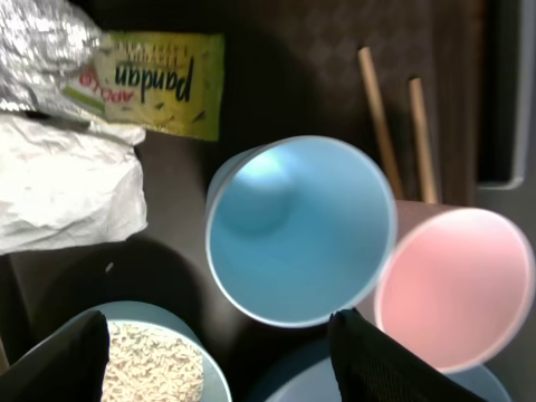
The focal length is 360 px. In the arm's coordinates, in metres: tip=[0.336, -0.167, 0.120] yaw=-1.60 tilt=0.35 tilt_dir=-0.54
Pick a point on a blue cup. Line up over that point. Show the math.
Blue cup: at (300, 228)
Where the gripper would land: (181, 224)
Error right in the image ≈ 0.063 m
Error up in the image ≈ 0.003 m
Image right, in the arm's axes = (cos(yaw), sin(yaw)) = (cos(-1.60), sin(-1.60)) = (-0.029, -1.000)
Image up, in the arm's axes = (-sin(yaw), cos(yaw)) = (1.000, -0.029)
Move = error right * image right + error up * image up = 0.063 * (-0.029, -1.000) + 0.003 * (1.000, -0.029) = (0.001, -0.063) m
Goal = tip + move = (0.336, -0.167) + (0.001, -0.063) = (0.337, -0.230) m
Distance to move = sqrt(0.001^2 + (-0.063)^2) = 0.063 m
Lined up before moving (within 0.02 m)? 0.063 >= 0.02, so no
